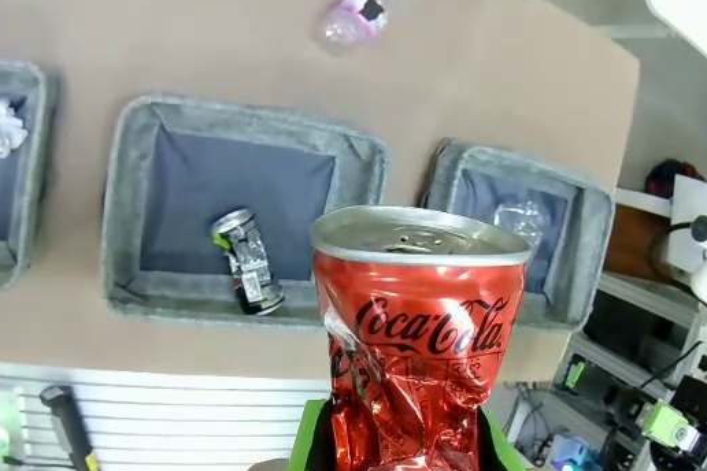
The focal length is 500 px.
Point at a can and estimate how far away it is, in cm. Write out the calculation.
Location: (234, 232)
Endpoints: (228, 214), (266, 314)
Size in pixels = √((266 − 228)² + (314 − 214)²) = 107 px
Real size ≈ 11.7 cm
Depth = focal length × real size ÷ size in pixels = 500 × 11.7 ÷ 107 = 54.7 cm
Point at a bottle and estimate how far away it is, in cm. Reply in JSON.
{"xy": [359, 17], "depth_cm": 46.7}
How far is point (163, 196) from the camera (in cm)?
50.2
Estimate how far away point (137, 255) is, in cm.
51.0
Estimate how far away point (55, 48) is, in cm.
39.9
